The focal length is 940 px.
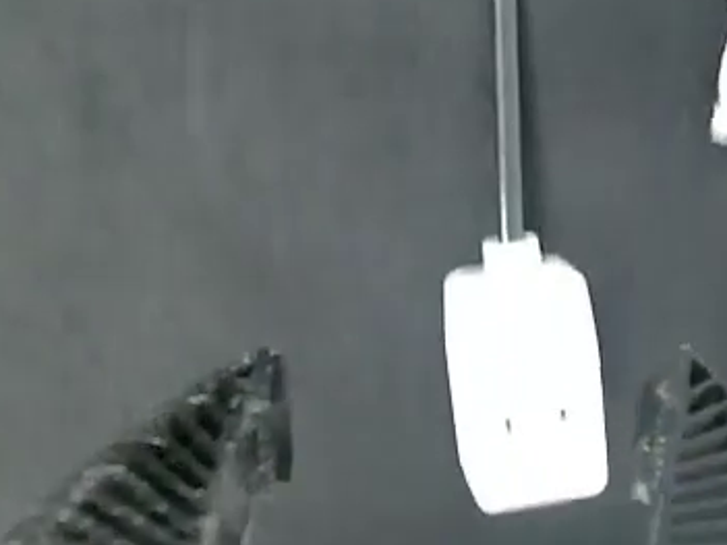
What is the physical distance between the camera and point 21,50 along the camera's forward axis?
18.8 centimetres

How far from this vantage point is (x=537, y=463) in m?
0.210

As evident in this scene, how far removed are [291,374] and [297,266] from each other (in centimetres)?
2.6

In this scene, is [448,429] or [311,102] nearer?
[311,102]

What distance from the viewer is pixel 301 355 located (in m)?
0.215

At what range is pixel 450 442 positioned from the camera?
22.6 cm

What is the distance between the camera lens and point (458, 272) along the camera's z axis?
0.694 feet

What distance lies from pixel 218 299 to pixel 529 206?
0.236 ft

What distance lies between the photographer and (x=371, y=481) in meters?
0.228

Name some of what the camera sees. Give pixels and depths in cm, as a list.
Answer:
- smooth white boxy outlet socket (525, 382): 20.8 cm

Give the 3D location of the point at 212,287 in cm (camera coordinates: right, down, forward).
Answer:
(-3.4, 0.3, 20.8)

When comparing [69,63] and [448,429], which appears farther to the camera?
[448,429]

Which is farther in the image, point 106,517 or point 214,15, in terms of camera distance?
point 214,15

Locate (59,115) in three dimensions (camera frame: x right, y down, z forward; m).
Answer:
(-0.062, -0.032, 0.193)

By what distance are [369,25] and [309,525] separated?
119mm

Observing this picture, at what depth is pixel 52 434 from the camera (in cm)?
21.7

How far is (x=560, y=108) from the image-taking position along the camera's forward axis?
0.201 m

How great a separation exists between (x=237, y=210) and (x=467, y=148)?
51mm
